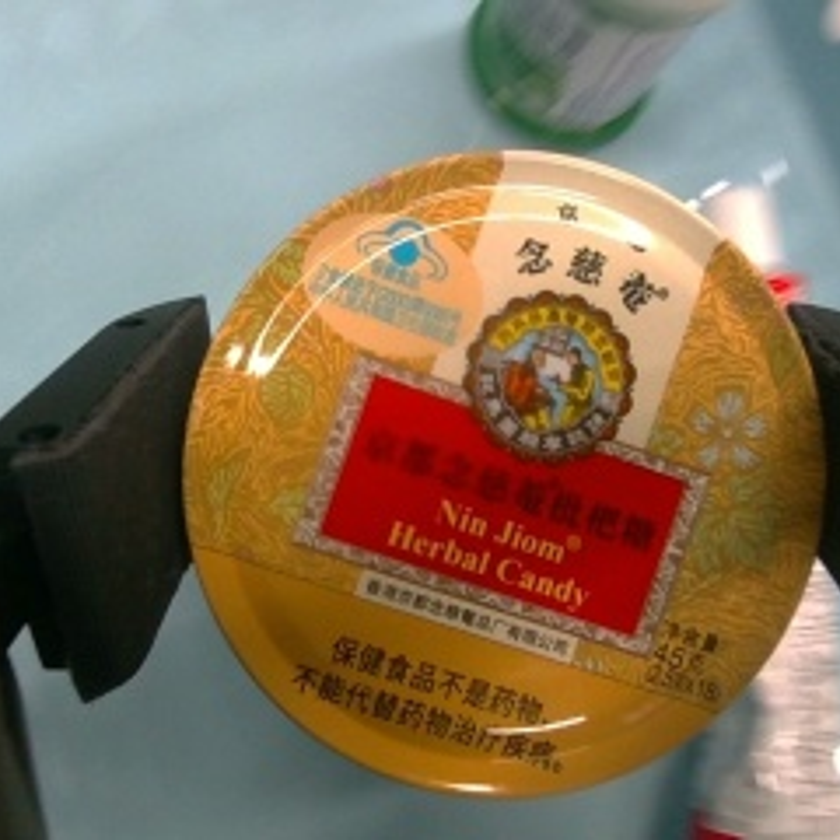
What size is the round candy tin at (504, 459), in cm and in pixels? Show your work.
Real span ≈ 6.5 cm
Opposite edges: (504, 152), (504, 792)
Apparent span = 792 - 152 = 640 px
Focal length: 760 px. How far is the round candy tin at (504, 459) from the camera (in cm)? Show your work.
Depth = focal length * real span / apparent span = 760 * 6.5 / 640 = 7.7 cm
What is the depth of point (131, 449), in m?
0.074
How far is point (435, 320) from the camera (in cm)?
7.5
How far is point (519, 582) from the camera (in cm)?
7.6
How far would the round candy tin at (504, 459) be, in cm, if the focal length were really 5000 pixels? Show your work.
Depth = focal length * real span / apparent span = 5000 * 6.5 / 640 = 50.8 cm
